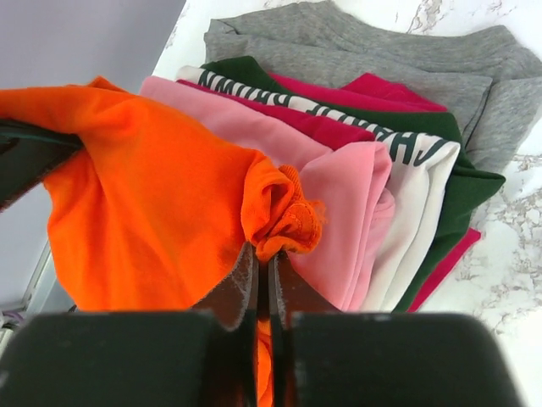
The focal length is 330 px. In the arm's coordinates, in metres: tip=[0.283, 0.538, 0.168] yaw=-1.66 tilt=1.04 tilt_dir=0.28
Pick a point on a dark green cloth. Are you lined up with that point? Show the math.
Dark green cloth: pixel (469, 186)
Spot straight below the gripper: (308, 245)
Error right in the picture ≈ 0.080 m
Error up in the picture ≈ 0.032 m
Picture right, in the arm's axes = (cos(yaw), sin(yaw)) = (cos(-1.66), sin(-1.66)) = (-0.089, -0.996)
Picture up, in the arm's axes = (-sin(yaw), cos(yaw)) = (0.996, -0.089)
Move = error right * picture right + error up * picture up = 0.080 * (-0.089, -0.996) + 0.032 * (0.996, -0.089) = (0.025, -0.083) m
New position = tip + move = (0.283, 0.538) + (0.025, -0.083) = (0.308, 0.455) m
Length of the move = sqrt(0.025^2 + (-0.083)^2) = 0.087 m
Lined up (within 0.02 m)? 0.087 >= 0.02, so no
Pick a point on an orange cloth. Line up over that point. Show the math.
Orange cloth: pixel (158, 203)
Spot straight below the gripper: (308, 245)
Error right in the picture ≈ -0.068 m
Error up in the picture ≈ 0.023 m
Picture right, in the arm's axes = (cos(yaw), sin(yaw)) = (cos(-1.66), sin(-1.66)) = (-0.089, -0.996)
Picture up, in the arm's axes = (-sin(yaw), cos(yaw)) = (0.996, -0.089)
Move = error right * picture right + error up * picture up = -0.068 * (-0.089, -0.996) + 0.023 * (0.996, -0.089) = (0.029, 0.066) m
New position = tip + move = (0.283, 0.538) + (0.029, 0.066) = (0.312, 0.604) m
Length of the move = sqrt(0.029^2 + 0.066^2) = 0.072 m
Lined up before the move (within 0.02 m)? 0.072 >= 0.02, so no
